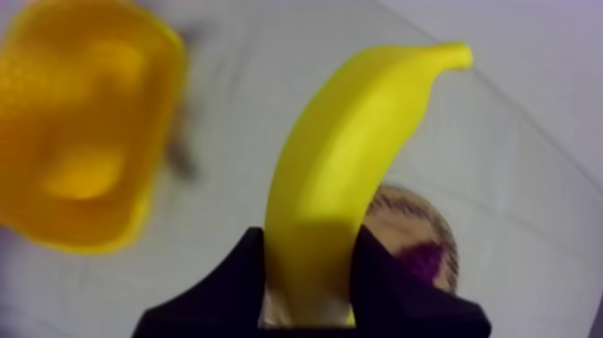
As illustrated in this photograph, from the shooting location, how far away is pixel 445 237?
1.629ft

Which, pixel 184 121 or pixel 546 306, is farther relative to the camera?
pixel 546 306

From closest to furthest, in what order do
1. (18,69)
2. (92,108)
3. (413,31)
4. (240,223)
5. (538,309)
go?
(18,69), (92,108), (240,223), (413,31), (538,309)

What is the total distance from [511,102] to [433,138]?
8.65 inches

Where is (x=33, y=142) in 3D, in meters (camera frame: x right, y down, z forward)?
(-0.303, -0.033, 0.306)

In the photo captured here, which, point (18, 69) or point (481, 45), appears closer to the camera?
point (18, 69)

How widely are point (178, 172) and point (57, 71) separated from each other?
19.7cm

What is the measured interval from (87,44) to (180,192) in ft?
0.704

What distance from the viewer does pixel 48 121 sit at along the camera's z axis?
32.0 cm

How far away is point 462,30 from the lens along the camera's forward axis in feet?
1.489

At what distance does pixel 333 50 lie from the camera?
0.450m

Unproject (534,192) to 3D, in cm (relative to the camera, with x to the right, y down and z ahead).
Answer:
(47.6, 4.3, 59.3)

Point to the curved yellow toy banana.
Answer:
[354,153]

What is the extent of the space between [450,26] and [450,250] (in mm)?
345

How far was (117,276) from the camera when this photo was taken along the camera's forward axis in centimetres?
37.0

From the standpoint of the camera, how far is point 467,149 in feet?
1.734

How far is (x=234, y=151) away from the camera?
1.365 ft

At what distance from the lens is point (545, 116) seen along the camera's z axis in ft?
1.819
